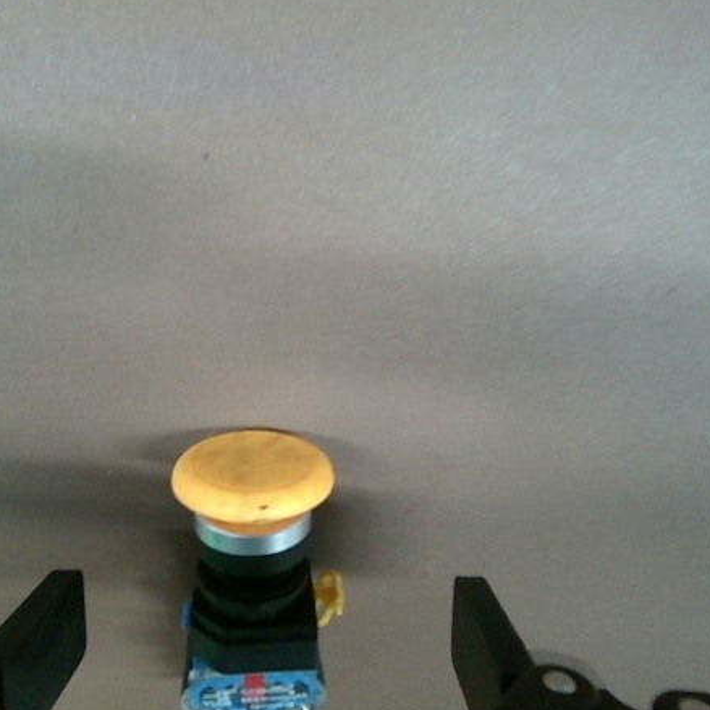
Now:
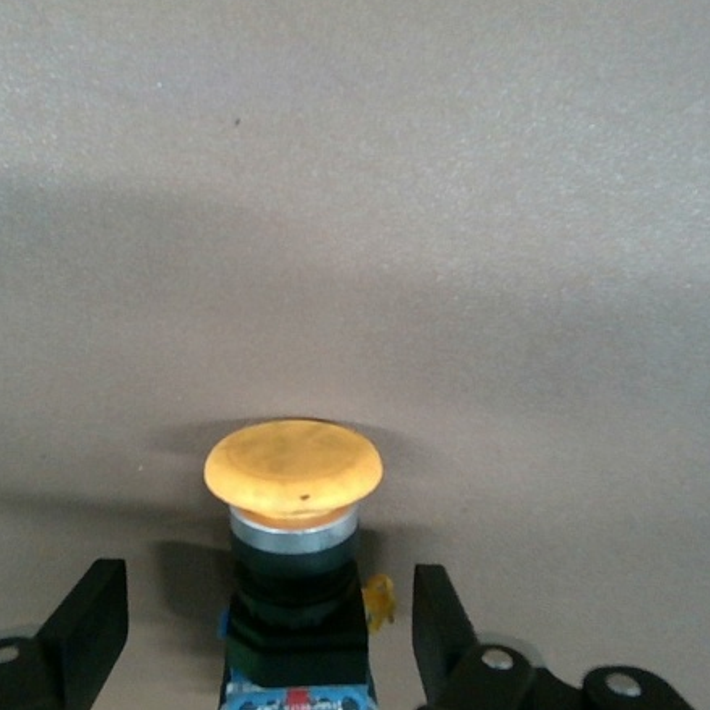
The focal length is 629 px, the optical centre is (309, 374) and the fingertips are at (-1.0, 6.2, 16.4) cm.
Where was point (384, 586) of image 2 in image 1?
[333, 580]
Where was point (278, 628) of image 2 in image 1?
[237, 621]
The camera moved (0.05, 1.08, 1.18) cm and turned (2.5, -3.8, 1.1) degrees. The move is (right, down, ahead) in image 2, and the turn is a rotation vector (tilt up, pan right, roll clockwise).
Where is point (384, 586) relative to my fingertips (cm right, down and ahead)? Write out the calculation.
Match in image 1: (333, 580)
Lens distortion: small
Corrected for the turn = (333, 580) rotated by (-2.5, 3.8, -1.1) degrees = (380, 611)
Disparity in y = 611 - 586 = 25 px
Pixels from centre = 611 - 374 = 237 px
Depth = (focal length * move down - pixels from centre * move ahead) / disparity = (629 * 1.08 - 237 * 1.18) / 25 = (679.32 - 279.66) / 25 = 399.66 / 25 = 16.0 cm
Right of the camera = (x - centre x) * depth / focal length = (384 - 309) * 16.0 / 629 = 1.9 cm
Down from the camera = (y - centre y) * depth / focal length = (586 - 374) * 16.0 / 629 = 5.4 cm
From the fingertips = (right, down, depth) - fingertips = (1.9, 5.4, 16.0) - (-1.0, 6.2, 16.4) = (2.9, -0.8, -0.4) cm
If I closed now, would that point be between the fingertips? maybe
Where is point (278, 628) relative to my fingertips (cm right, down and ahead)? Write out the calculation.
Match in image 1: (237, 621)
Lens distortion: small
Corrected for the turn = (237, 621) rotated by (-2.5, 3.8, -1.1) degrees = (283, 653)
Disparity in y = 653 - 628 = 25 px
Pixels from centre = 653 - 374 = 279 px
Depth = (focal length * move down - pixels from centre * move ahead) / disparity = (629 * 1.08 - 279 * 1.18) / 25 = (679.32 - 329.22) / 25 = 350.1 / 25 = 14.0 cm
Right of the camera = (x - centre x) * depth / focal length = (278 - 309) * 14.0 / 629 = -0.7 cm
Down from the camera = (y - centre y) * depth / focal length = (628 - 374) * 14.0 / 629 = 5.7 cm
From the fingertips = (right, down, depth) - fingertips = (-0.7, 5.7, 14.0) - (-1.0, 6.2, 16.4) = (0.3, -0.5, -2.4) cm
If I closed now, would that point be between the fingertips? yes
